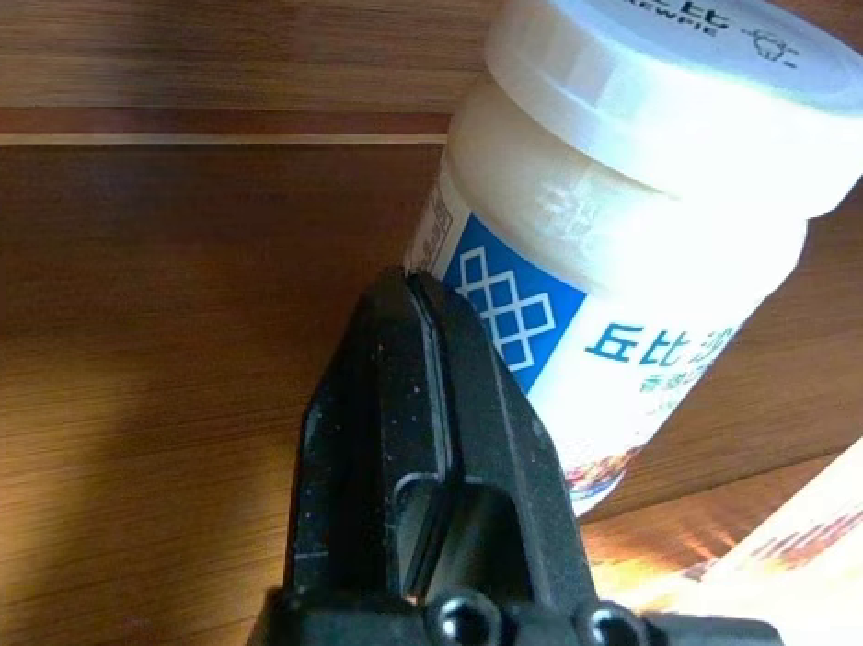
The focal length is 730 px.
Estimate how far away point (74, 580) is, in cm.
11.9
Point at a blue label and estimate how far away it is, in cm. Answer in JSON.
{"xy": [529, 306], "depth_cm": 9.5}
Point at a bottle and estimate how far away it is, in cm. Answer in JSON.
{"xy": [655, 135], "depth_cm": 8.4}
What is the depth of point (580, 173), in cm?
8.5
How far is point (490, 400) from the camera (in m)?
0.078
